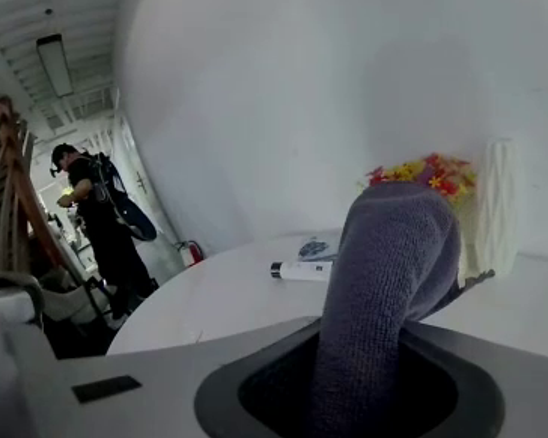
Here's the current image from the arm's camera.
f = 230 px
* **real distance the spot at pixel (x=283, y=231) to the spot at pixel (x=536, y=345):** 71 centimeters
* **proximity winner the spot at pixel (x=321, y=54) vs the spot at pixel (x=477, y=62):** The spot at pixel (x=477, y=62)
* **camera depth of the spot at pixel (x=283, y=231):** 78 centimeters
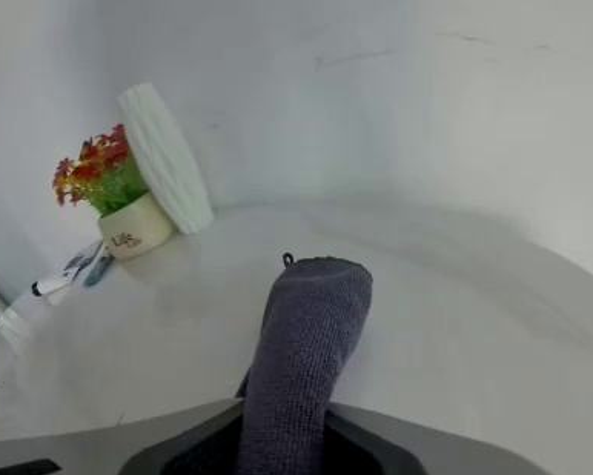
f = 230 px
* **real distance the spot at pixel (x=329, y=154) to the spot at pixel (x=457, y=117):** 17 centimeters
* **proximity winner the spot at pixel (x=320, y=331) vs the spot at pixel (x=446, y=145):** The spot at pixel (x=320, y=331)
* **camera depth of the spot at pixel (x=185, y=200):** 30 centimeters
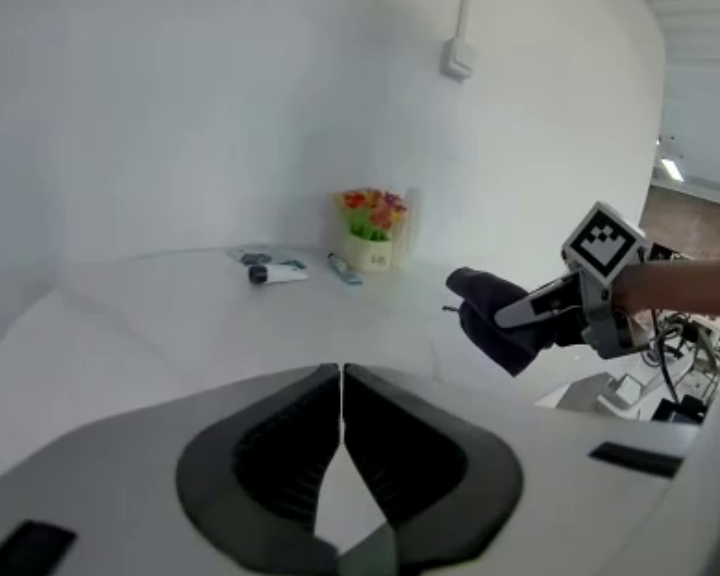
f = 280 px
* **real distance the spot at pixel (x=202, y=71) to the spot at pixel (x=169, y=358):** 55 centimeters
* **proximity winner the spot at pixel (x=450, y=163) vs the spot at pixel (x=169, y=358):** The spot at pixel (x=169, y=358)
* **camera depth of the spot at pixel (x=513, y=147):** 79 centimeters
